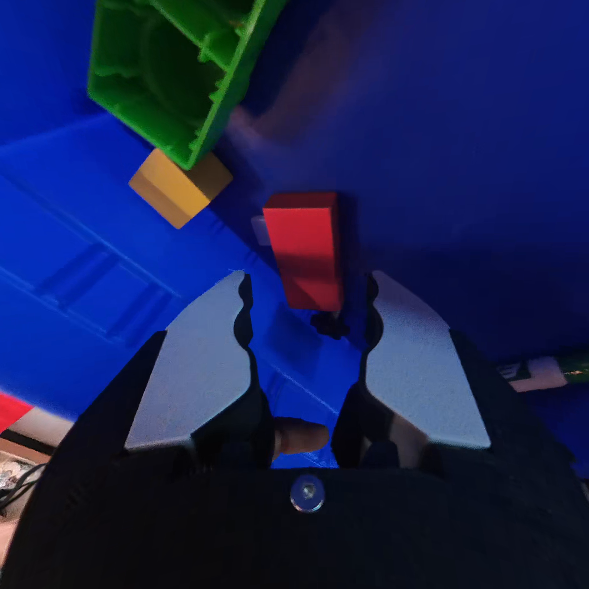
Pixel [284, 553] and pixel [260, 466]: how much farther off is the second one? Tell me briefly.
By about 2.1 in.
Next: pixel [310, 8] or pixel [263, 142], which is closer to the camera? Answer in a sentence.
I'd say pixel [310, 8].
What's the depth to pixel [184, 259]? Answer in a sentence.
I'd say 5.2 in.
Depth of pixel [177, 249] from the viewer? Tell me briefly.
Close to 5.2 in.
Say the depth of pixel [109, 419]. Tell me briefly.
2.7 in.
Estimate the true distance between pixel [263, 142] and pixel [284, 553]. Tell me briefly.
approx 5.0 in
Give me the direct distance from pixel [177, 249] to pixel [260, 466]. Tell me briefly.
Somewhere around 3.7 in.
